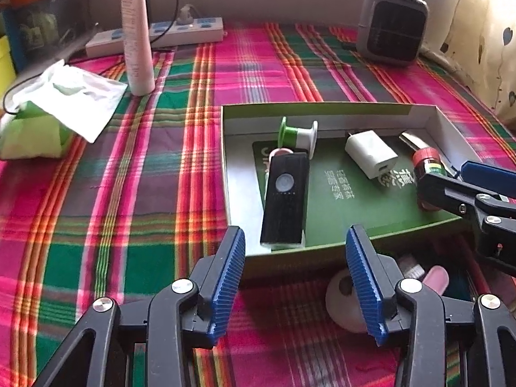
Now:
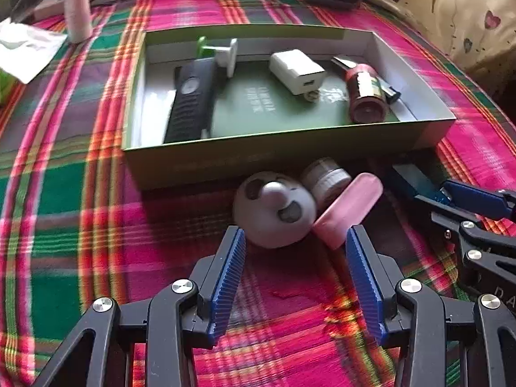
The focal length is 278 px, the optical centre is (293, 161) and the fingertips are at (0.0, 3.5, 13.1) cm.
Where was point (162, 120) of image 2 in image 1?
[254, 209]
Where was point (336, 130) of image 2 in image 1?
[417, 232]
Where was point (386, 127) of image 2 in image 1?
[454, 223]
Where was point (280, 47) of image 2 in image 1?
[353, 125]
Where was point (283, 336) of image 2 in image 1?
out of view
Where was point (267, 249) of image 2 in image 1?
[355, 333]
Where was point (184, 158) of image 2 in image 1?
[289, 261]
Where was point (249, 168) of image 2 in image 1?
[339, 263]
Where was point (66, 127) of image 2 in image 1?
[145, 200]
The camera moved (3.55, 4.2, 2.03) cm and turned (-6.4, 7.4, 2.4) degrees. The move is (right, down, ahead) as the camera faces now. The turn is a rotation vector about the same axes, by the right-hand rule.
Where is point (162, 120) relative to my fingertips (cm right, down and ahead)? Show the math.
In image 1: (254, 209)
Lens distortion: too large to triangulate
Depth ≈ 18.2 cm
Right of the camera ≈ -9.4 cm
Down from the camera ≈ -2.9 cm
From the fingertips = (right, down, depth) − fingertips = (-9.4, -2.9, 18.2) − (0.0, 3.5, 13.1) = (-9.4, -6.4, 5.1) cm
Would closing now pinch that exact spot? no
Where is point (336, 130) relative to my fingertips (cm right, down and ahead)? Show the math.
In image 1: (417, 232)
Lens distortion: too large to triangulate
Depth ≈ 15.9 cm
Right of the camera = (x − centre x) × depth ÷ focal length = (336 − 293) × 15.9 ÷ 278 = 2.5 cm
Down from the camera = (y − centre y) × depth ÷ focal length = (130 − 161) × 15.9 ÷ 278 = -1.8 cm
From the fingertips = (right, down, depth) − fingertips = (2.5, -1.8, 15.9) − (0.0, 3.5, 13.1) = (2.5, -5.3, 2.8) cm
Would closing now pinch that exact spot? no
